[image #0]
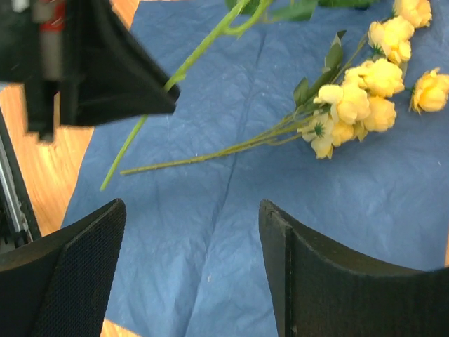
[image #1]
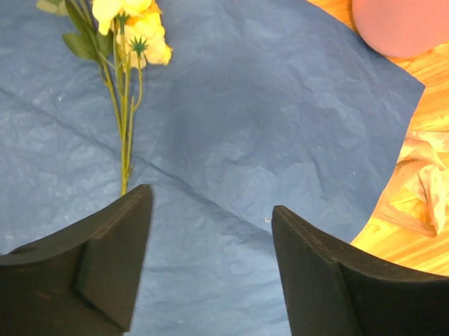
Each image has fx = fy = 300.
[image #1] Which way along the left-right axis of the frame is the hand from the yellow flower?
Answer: right
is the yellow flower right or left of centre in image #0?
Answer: right
